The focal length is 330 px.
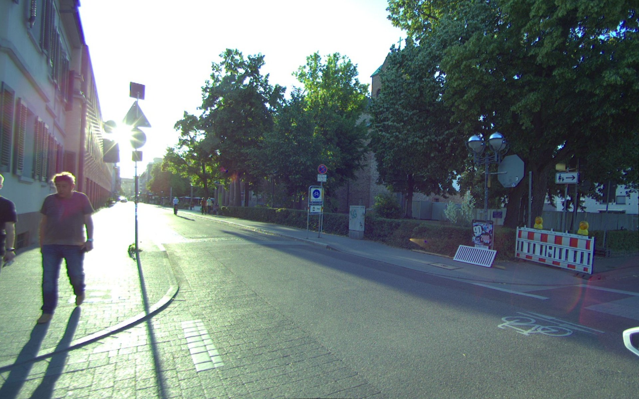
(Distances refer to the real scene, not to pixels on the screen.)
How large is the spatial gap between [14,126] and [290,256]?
268 inches

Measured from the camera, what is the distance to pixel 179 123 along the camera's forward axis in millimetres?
45268

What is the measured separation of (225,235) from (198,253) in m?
4.37

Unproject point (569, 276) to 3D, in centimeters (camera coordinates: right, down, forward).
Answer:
(647, 189, 858)

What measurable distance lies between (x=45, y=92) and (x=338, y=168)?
116 ft

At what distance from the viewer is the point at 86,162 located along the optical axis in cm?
2063

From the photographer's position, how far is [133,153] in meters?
9.29

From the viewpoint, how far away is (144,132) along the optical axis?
947cm

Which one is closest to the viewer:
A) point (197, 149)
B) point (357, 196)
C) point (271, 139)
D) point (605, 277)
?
point (605, 277)

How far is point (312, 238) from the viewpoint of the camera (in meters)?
14.0

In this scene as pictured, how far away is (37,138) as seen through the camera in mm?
8942

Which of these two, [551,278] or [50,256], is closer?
[50,256]

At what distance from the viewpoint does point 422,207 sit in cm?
4776

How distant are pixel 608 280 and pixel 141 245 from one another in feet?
41.8

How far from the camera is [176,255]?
8735 millimetres

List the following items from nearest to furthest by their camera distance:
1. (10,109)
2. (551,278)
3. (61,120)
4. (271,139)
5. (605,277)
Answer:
(10,109), (551,278), (605,277), (61,120), (271,139)

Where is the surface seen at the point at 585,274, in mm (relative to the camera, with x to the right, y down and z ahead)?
(7051, 1862, 8780)

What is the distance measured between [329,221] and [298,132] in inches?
366

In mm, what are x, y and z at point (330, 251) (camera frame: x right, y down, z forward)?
(297, 1569, 10871)

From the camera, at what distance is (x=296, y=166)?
71.9 ft

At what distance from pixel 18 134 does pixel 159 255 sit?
12.9 ft

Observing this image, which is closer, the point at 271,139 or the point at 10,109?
the point at 10,109

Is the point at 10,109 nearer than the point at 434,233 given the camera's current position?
Yes
